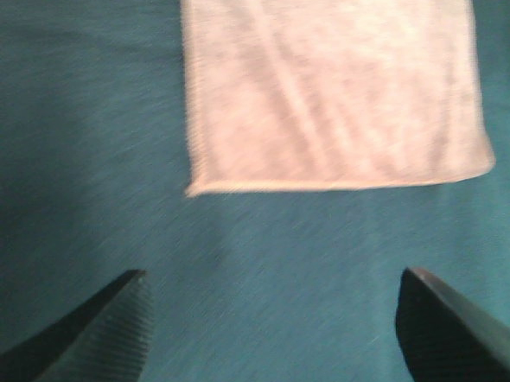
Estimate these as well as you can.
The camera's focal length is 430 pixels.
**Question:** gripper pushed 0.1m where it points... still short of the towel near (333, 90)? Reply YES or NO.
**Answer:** YES

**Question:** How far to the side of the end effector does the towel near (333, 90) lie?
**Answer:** 4.8cm right

